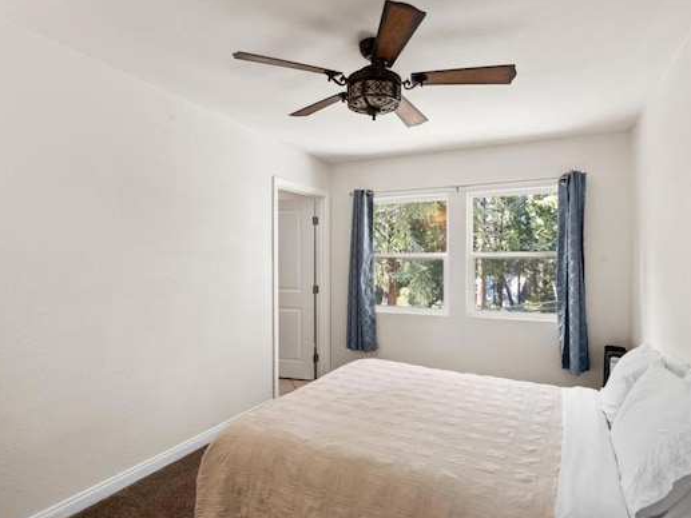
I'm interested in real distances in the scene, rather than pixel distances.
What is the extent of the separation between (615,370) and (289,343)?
3344 millimetres

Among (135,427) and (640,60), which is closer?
(640,60)

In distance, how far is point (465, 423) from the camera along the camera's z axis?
6.16ft

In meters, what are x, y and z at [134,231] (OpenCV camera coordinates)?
(-1.29, -0.17, 2.59)

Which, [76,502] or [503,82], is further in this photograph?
[76,502]

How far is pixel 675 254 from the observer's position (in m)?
2.10

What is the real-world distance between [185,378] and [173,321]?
0.42 metres

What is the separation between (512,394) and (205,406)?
218 cm

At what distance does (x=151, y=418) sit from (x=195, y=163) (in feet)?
5.72

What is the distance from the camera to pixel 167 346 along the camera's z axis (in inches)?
110

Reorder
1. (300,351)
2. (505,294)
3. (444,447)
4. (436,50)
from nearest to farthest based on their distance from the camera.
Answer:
(444,447)
(436,50)
(505,294)
(300,351)

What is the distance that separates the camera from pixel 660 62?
214cm

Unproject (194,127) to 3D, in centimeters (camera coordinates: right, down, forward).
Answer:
(-107, -94, 297)

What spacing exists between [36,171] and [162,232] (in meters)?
0.77

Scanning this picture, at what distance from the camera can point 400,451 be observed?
1.61m

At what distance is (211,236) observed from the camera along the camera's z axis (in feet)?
10.3

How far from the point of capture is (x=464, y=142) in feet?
12.2

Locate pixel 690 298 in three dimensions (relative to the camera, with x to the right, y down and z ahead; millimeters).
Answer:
(1650, 189, 1856)

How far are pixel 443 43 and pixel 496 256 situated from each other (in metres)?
2.33

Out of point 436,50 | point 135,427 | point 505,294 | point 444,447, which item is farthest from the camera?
point 505,294

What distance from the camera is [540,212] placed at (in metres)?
3.71

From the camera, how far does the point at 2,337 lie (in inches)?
78.6
